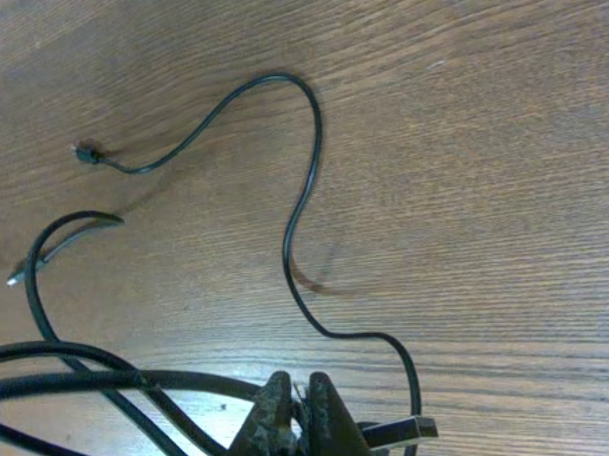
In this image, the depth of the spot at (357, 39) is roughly 226 mm.
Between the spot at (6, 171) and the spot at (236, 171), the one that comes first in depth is the spot at (236, 171).
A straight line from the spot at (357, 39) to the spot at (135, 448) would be 336 mm long.
